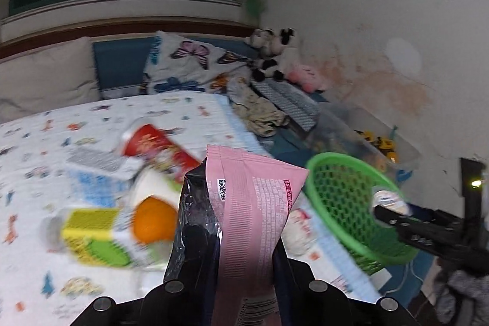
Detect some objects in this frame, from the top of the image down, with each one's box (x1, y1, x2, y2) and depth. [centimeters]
- panda plush toy: [252, 28, 300, 82]; 123.4 cm
- butterfly print pillow: [141, 31, 251, 94]; 106.3 cm
- pink plush toy: [285, 64, 328, 93]; 116.9 cm
- clear plastic box: [304, 102, 421, 186]; 88.7 cm
- green plastic basket: [306, 153, 417, 274]; 52.9 cm
- orange fruit: [132, 196, 178, 244]; 18.8 cm

